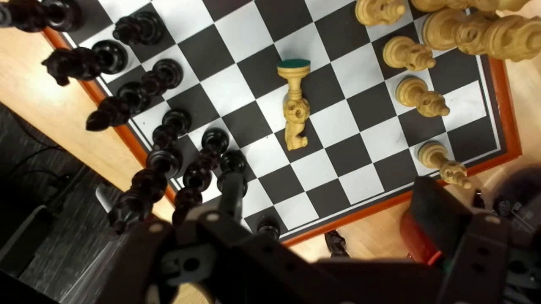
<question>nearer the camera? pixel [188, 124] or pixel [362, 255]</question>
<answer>Pixel [188, 124].</answer>
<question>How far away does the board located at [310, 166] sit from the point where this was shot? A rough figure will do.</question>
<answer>13 inches.</answer>
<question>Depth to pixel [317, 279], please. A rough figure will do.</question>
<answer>3 inches.</answer>
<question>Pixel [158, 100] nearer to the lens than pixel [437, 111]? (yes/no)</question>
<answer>No.</answer>
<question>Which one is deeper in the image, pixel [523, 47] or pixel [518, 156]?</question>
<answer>Pixel [518, 156].</answer>
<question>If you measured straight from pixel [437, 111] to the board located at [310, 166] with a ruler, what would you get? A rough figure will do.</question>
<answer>5 inches.</answer>
